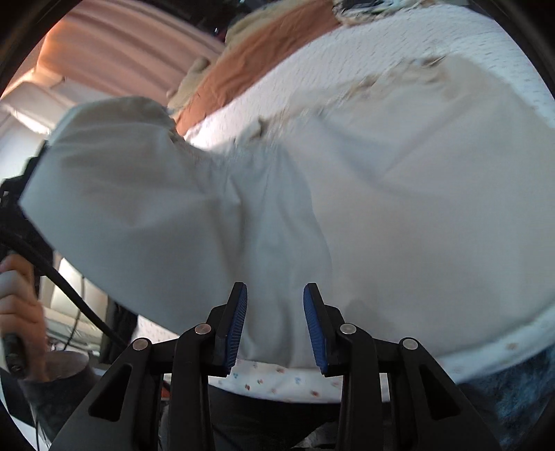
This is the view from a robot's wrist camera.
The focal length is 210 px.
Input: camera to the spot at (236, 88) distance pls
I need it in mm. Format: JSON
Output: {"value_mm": 642}
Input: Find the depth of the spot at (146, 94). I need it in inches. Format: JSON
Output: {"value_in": 45.6}
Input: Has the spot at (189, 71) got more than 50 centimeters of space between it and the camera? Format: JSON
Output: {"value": true}
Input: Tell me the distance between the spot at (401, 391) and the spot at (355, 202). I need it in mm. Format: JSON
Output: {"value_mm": 172}
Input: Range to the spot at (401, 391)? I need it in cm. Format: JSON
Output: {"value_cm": 4.4}
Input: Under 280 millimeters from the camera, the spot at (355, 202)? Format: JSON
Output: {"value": true}
